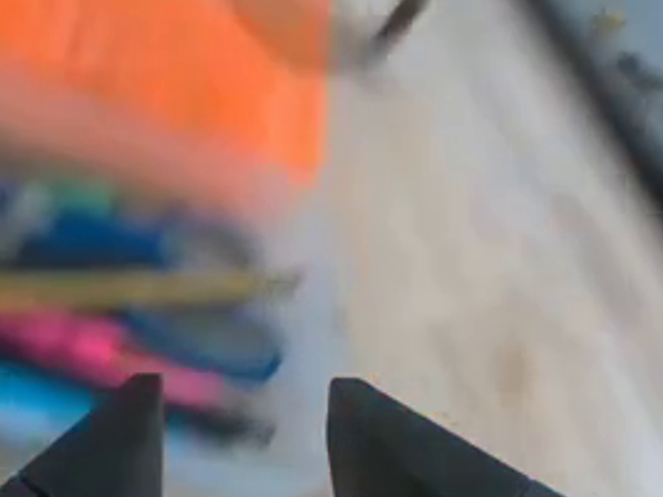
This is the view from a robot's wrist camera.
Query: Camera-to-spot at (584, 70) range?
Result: 63.2 cm.
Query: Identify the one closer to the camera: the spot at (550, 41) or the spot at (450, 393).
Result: The spot at (450, 393).
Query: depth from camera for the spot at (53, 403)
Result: 25.4 cm.
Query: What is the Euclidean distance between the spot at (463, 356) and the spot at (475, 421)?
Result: 3.3 cm.
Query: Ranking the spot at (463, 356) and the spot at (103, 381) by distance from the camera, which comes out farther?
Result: The spot at (463, 356).
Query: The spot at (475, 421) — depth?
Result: 36.4 cm.
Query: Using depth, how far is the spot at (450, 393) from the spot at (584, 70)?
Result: 35.1 cm.
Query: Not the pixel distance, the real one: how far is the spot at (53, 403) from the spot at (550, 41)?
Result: 51.4 cm.
